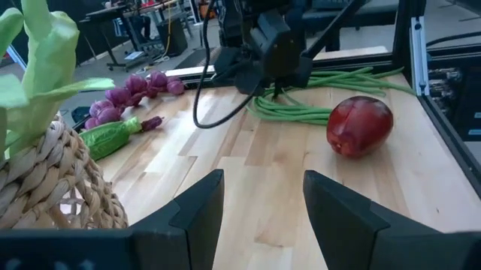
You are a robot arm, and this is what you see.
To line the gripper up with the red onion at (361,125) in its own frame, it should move 13.8 centimeters to the right and 3.5 centimeters down.
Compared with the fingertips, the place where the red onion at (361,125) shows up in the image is higher.
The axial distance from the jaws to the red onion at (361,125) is 19.5 centimeters.
